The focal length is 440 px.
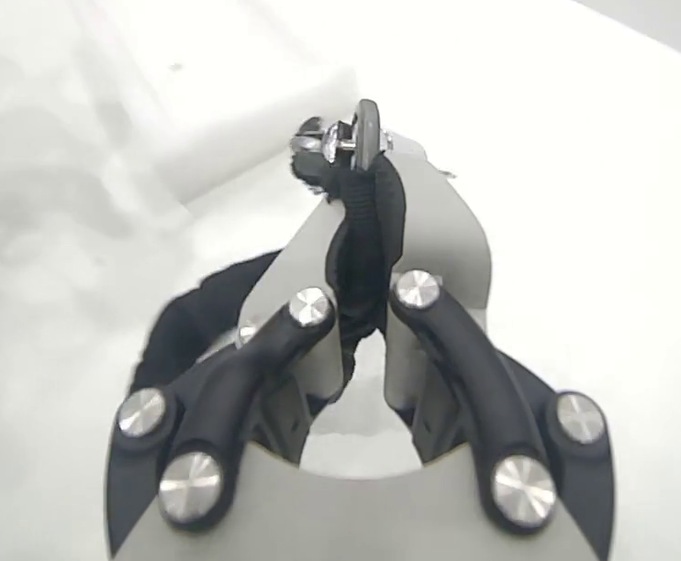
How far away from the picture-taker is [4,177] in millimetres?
340

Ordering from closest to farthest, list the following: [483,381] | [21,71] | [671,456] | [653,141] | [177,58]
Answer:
[483,381]
[671,456]
[653,141]
[177,58]
[21,71]

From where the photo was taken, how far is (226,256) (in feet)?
0.974

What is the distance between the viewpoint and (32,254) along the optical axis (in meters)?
0.312

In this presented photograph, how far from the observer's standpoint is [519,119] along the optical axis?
1.043 feet

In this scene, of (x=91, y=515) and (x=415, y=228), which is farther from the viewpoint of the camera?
(x=91, y=515)

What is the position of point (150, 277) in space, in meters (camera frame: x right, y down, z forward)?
(-0.124, -0.002, 0.297)

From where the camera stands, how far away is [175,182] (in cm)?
29.3

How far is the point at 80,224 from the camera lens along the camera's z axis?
317 mm

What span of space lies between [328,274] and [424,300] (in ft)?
0.087

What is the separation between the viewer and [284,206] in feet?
1.008

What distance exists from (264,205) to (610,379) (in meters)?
0.237

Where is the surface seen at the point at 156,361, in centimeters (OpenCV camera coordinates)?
(-10.6, 4.6, 27.0)

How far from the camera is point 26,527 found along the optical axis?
0.250 m

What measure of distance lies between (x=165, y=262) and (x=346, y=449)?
0.163 metres

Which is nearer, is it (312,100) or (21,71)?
(312,100)

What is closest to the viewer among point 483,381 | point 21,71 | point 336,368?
point 483,381

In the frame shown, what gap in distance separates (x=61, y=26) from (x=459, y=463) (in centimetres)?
53.3

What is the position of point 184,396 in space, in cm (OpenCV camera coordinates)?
(-2.8, 2.1, 8.5)

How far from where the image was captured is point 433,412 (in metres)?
0.087

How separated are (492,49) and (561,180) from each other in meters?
0.142

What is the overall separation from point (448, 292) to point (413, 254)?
0.011 metres

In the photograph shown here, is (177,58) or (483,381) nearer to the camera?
(483,381)
